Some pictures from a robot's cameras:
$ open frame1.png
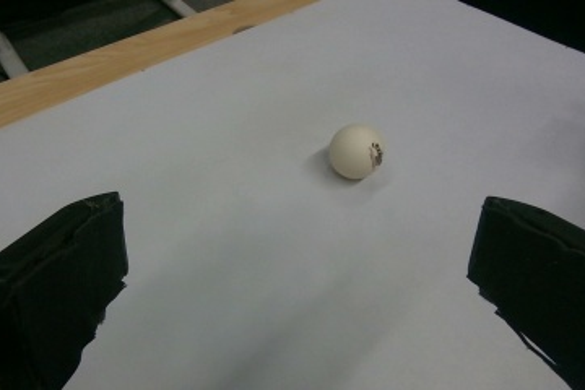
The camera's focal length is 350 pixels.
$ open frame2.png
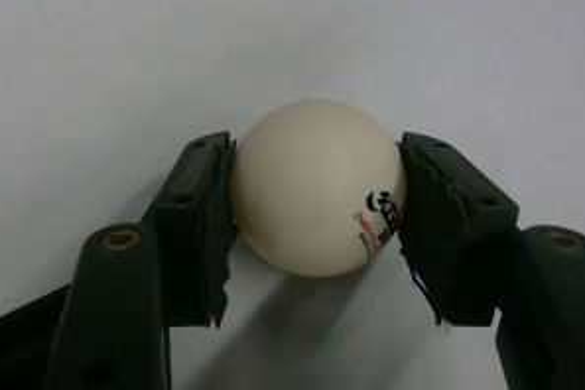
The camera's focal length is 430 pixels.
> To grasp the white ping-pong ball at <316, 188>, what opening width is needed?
3.3 centimetres.
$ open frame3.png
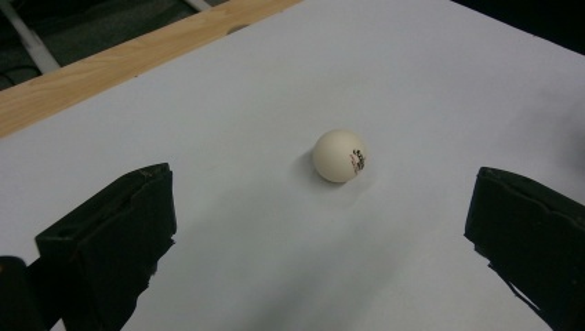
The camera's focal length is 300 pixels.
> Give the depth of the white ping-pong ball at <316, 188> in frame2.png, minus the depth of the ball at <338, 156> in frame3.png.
-14.1 centimetres.
